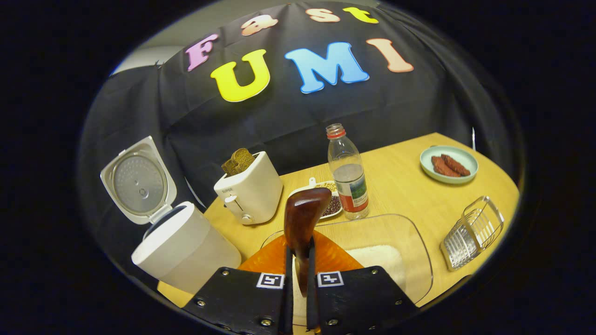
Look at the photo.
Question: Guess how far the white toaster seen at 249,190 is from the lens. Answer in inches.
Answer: 14.2 inches

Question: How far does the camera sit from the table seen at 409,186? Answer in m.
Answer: 0.317 metres

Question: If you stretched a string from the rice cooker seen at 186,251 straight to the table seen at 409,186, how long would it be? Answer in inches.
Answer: 20.4 inches

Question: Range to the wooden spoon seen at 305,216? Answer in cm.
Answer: 8.8 centimetres

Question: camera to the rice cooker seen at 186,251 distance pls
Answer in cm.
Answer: 15.7 centimetres

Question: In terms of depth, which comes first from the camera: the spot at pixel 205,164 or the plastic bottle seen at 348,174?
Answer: the plastic bottle seen at 348,174

